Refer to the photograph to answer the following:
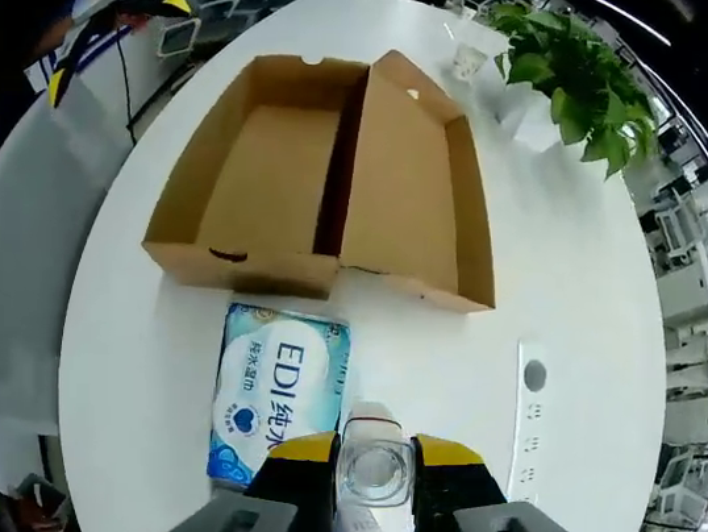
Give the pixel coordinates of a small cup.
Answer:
(470, 58)

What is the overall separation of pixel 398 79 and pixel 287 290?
30.7 cm

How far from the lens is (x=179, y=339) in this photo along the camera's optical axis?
224 mm

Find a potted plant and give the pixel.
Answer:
(574,58)

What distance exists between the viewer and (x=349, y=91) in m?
0.333

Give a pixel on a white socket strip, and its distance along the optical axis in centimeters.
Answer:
(529, 408), 25.0 centimeters

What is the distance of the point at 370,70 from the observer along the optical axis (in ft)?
0.934

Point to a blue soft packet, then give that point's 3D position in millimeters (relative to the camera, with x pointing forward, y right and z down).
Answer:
(277, 387), at (166, -52, 78)

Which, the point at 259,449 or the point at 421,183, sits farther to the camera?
the point at 421,183

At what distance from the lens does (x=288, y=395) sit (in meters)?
0.166

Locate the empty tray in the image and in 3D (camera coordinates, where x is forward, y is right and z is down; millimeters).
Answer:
[257,178], at (300, -112, -104)

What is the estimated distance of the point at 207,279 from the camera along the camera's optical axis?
0.738 feet

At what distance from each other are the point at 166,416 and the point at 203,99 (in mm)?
453

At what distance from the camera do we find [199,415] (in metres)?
0.201

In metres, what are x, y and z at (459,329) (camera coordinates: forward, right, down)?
(0.274, 0.112, 0.066)

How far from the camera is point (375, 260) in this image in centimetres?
20.5

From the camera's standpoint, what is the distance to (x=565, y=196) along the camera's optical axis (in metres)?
0.414

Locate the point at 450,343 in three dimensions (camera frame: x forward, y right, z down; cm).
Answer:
(26.6, 10.0, 7.8)

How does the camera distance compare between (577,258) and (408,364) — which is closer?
(408,364)

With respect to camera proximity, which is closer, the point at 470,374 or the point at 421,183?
the point at 470,374

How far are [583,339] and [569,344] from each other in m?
0.043

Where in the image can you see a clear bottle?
(375, 473)

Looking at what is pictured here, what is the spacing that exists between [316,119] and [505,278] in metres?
0.331
